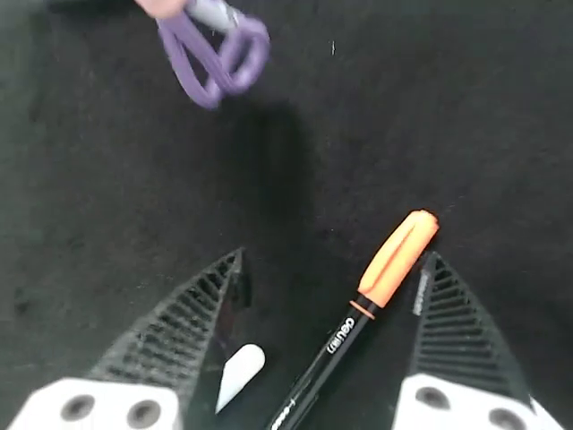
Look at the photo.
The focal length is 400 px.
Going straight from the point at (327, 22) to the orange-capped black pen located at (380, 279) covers 13.2 cm.
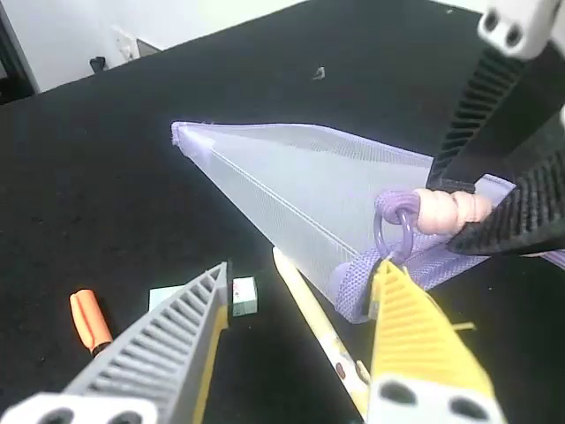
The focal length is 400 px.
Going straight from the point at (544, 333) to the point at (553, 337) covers 0.5 cm.
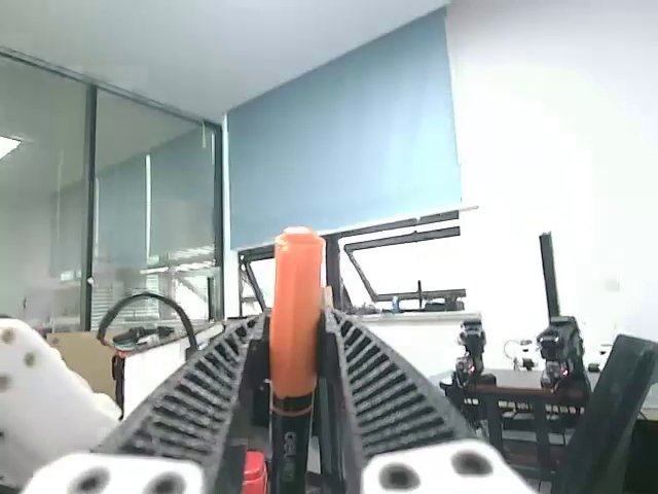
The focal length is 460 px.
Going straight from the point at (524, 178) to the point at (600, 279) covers 52.9 cm.
